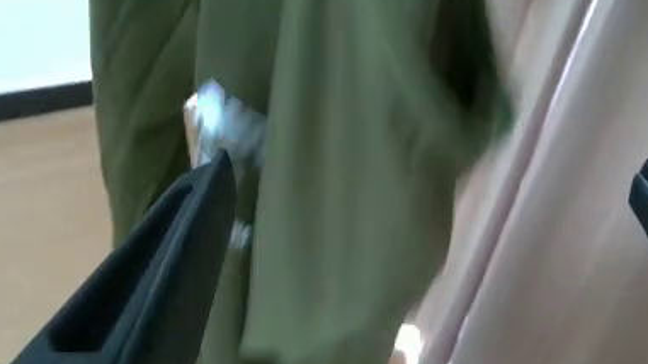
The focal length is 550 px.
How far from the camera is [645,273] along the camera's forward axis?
1.944 feet

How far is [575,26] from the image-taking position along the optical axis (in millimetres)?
548

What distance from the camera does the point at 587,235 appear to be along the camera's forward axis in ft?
2.097

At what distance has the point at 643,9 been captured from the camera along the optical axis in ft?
1.619

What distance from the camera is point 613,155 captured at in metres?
0.577

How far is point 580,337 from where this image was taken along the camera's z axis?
0.702 metres

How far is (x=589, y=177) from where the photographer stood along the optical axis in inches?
24.01
